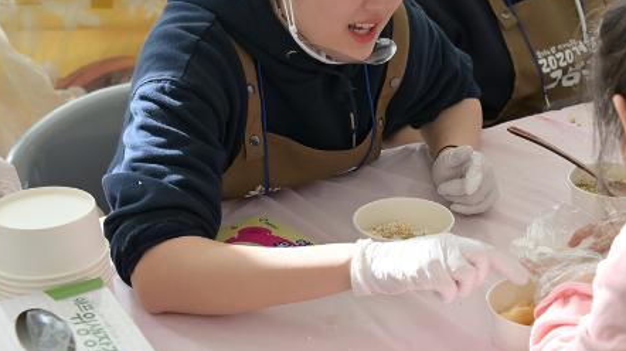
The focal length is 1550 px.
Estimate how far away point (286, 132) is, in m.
2.338
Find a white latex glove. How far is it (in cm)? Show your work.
Location: (428, 266)
Endpoints: (351, 268), (519, 265)
Apparent size = sqrt((519 - 351)^2 + (268 - 265)^2) = 168 px
Physical size ≈ 21.3 cm
Distance from the camera = focal length * physical size / apparent size = 1550 * 21.3 / 168 = 196.5 cm
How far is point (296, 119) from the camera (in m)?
2.339
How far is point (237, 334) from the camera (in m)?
1.991
